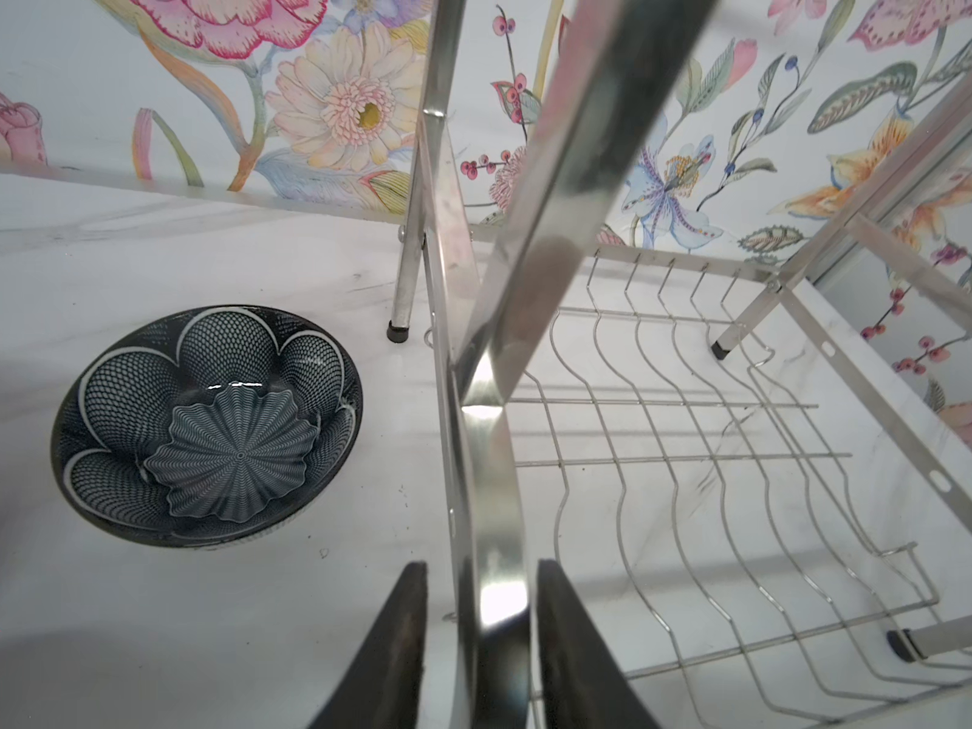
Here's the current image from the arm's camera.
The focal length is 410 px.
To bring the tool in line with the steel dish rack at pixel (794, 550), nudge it right.
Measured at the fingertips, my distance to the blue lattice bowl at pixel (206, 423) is 187 mm.
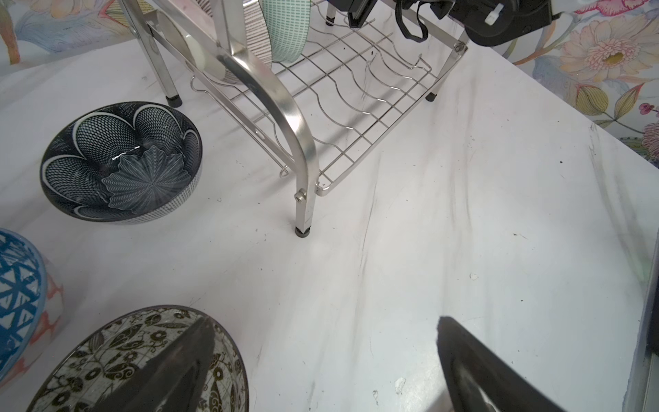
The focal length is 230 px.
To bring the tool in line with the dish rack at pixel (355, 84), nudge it right.
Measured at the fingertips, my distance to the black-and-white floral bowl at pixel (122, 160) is 259 mm.
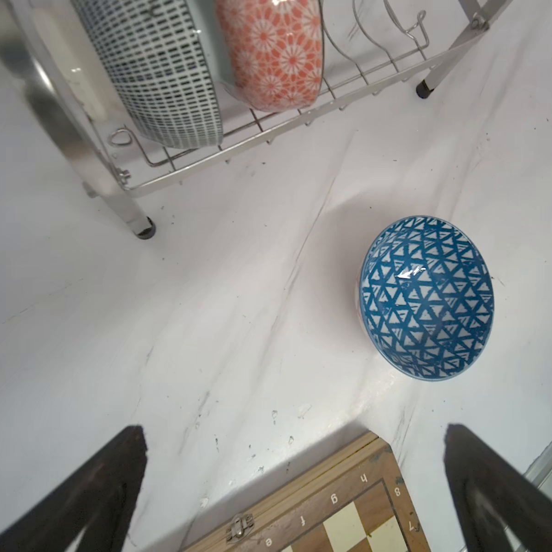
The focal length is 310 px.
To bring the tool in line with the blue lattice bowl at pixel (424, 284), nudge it right.
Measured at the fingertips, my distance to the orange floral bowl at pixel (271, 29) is 166 mm.
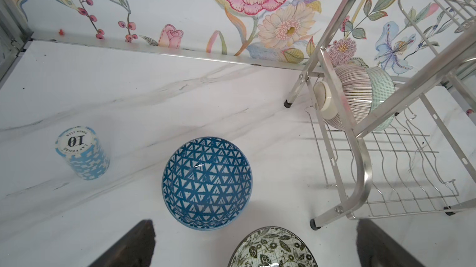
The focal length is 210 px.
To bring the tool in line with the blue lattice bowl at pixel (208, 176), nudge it left.
